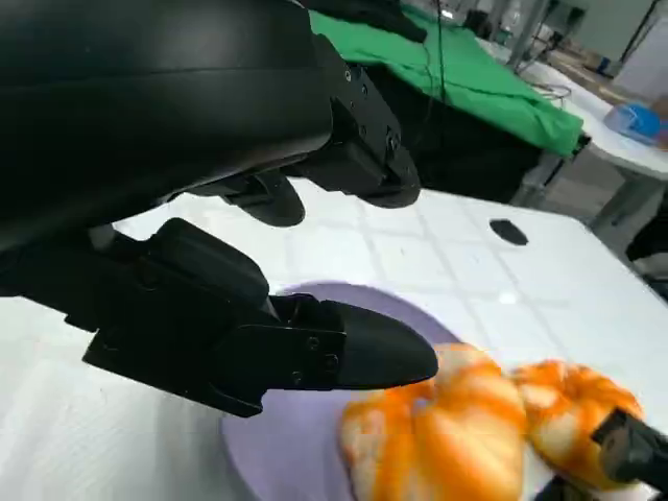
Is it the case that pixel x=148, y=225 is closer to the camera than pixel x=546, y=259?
yes
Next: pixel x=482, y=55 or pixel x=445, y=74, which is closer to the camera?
pixel x=445, y=74
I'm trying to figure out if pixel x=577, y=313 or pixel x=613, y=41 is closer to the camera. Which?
pixel x=577, y=313
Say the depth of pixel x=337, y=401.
27.4 cm
